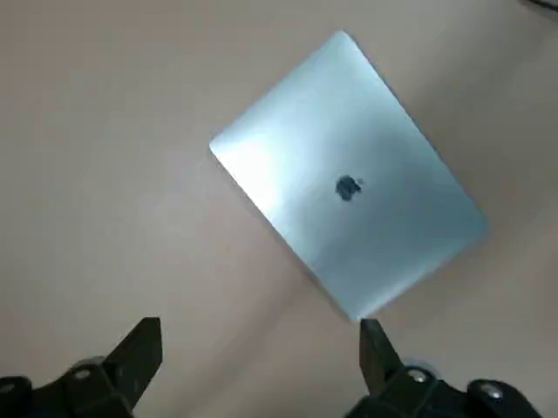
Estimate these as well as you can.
hmm, the laptop located at column 349, row 174... left of my hand or right? Use a full sentence. Answer: The lateral correction needed for the laptop located at column 349, row 174 is to the right.
Compute the up-down displacement of the laptop located at column 349, row 174 from the gripper's pointing axis in the tool frame. Use a full sentence. Answer: The up/down offset of the laptop located at column 349, row 174 from the tool axis, in the gripper's frame, is 7 cm up.
Measured only along the gripper's pointing direction, how far away from the fingertips is the laptop located at column 349, row 174? Use a full sentence. Answer: Only counting the approach direction, the laptop located at column 349, row 174 is forward of the fingertip plane by 28 cm.
